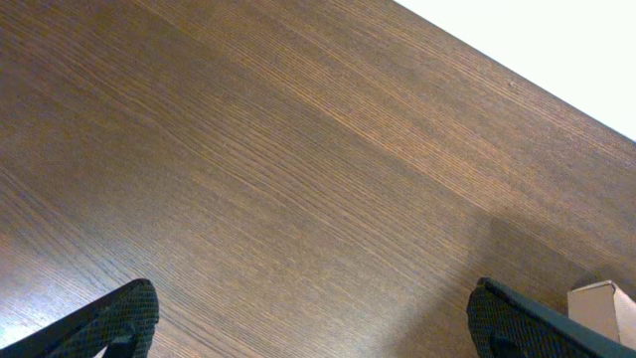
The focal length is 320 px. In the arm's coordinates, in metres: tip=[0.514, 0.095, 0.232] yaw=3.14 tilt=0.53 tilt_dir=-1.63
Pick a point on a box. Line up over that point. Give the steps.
Box: pixel (601, 307)
Going straight down, the gripper lands at: (309, 228)
Gap right in the image ~ 0.279 m
Gap up in the image ~ -0.071 m
Image right, in the arm's axes = (cos(yaw), sin(yaw)) = (cos(3.14), sin(3.14)) = (-1.000, 0.002)
Image up, in the arm's axes = (-sin(yaw), cos(yaw)) = (-0.002, -1.000)
Move = gap right * image right + gap up * image up = 0.279 * (-1.000, 0.002) + (-0.071) * (-0.002, -1.000) = (-0.279, 0.072) m
Target = tip + move = (0.514, 0.095) + (-0.279, 0.072) = (0.235, 0.167) m
Distance to move = sqrt((-0.279)**2 + 0.072**2) = 0.288 m
Already lined up (within 0.02 m)? 0.288 >= 0.02, so no
